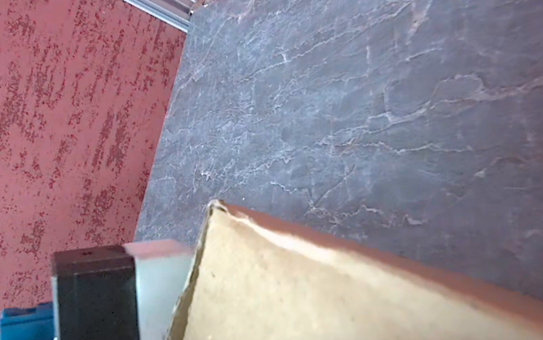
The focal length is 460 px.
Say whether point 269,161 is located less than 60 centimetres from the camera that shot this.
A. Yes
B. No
A. Yes
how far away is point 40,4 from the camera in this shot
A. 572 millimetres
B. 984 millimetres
A. 572 millimetres
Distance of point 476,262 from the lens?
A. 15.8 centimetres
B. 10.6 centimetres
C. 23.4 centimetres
C. 23.4 centimetres
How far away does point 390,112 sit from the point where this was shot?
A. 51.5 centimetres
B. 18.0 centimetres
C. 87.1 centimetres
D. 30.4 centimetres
D. 30.4 centimetres
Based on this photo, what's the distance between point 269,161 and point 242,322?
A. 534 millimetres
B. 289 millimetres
B. 289 millimetres
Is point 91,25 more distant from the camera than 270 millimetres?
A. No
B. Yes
B. Yes
